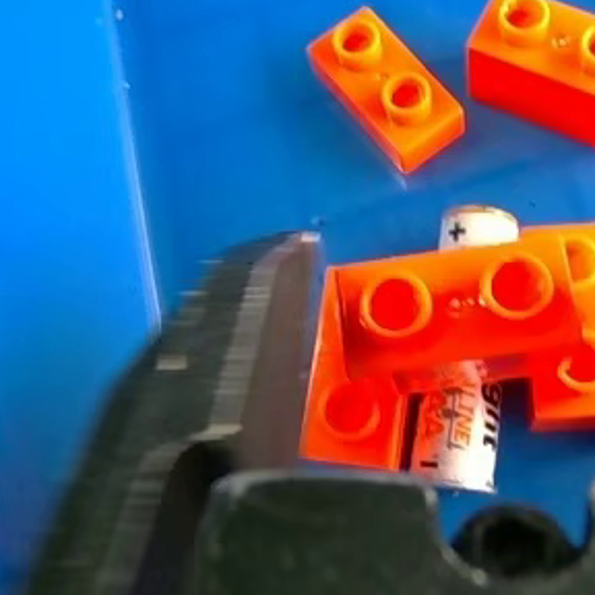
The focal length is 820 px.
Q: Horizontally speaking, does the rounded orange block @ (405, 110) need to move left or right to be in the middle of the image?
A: left
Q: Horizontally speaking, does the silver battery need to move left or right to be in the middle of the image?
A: left
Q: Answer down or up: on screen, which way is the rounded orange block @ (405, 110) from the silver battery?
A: up
